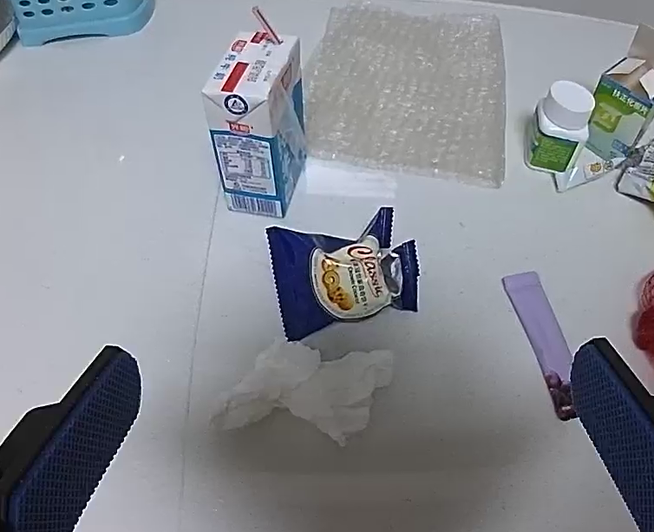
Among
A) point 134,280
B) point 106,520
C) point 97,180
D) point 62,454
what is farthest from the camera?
point 97,180

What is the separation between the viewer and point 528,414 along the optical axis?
29.8cm

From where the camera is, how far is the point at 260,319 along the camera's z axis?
33.1 centimetres

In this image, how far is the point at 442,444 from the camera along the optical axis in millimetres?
290

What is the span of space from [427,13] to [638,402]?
52.6 centimetres

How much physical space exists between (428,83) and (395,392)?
0.885 ft

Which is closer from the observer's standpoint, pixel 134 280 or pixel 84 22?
pixel 134 280

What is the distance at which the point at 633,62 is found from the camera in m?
0.358

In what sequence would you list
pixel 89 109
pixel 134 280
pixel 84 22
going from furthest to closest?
pixel 84 22 → pixel 89 109 → pixel 134 280

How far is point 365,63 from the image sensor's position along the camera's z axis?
17.85 inches

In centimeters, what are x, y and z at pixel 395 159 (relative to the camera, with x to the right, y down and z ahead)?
(5.2, -8.1, 39.8)

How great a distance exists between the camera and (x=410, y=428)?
29.6cm

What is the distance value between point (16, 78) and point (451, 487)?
53.3cm

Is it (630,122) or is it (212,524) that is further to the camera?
(630,122)

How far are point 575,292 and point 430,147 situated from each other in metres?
0.156

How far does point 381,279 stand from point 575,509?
18.3 centimetres

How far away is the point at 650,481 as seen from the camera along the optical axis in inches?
2.81

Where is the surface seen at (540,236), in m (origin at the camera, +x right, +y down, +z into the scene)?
(0.155, -0.019, 0.367)

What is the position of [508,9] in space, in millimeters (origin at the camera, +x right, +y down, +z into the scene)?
(207, -290, 533)

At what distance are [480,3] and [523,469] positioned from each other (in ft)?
1.605

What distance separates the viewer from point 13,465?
69 mm

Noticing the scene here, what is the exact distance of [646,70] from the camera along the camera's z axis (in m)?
0.354

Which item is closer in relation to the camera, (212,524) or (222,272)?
(212,524)
